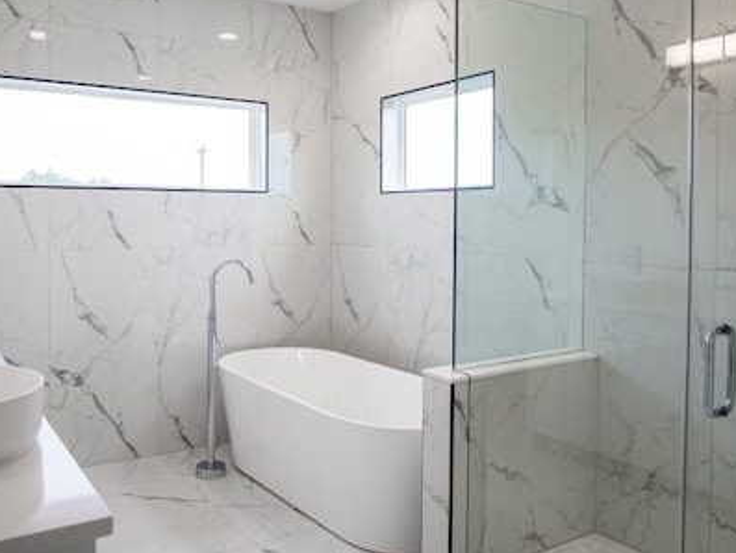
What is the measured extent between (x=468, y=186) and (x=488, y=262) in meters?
0.31

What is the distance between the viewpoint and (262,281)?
4259mm

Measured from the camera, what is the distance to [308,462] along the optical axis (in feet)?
10.5

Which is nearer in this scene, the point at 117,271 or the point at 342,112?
the point at 117,271

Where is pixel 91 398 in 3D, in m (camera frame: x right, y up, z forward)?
(-1.53, -0.68, 3.65)

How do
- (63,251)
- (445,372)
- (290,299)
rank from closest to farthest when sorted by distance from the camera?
(445,372) → (63,251) → (290,299)

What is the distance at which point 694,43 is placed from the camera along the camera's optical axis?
249cm

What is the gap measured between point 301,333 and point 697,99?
107 inches

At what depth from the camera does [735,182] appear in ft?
8.13

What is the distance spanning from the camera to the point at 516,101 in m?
2.81

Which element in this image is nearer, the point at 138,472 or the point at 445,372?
the point at 445,372

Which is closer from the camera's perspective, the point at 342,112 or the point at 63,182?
the point at 63,182

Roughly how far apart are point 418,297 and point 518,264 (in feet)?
3.73

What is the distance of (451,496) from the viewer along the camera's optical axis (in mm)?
2597

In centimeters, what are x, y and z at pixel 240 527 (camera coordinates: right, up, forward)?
(-59, -114, 311)

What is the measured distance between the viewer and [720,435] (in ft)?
8.30

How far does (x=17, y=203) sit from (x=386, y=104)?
7.13ft

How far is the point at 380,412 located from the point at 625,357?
147 centimetres

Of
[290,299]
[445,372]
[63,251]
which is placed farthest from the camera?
[290,299]

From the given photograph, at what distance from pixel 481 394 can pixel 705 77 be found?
1.37 metres

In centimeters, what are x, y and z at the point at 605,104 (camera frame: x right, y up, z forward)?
(94, 69, 283)

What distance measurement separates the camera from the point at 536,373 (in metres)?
2.78

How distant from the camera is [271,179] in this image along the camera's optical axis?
431 centimetres
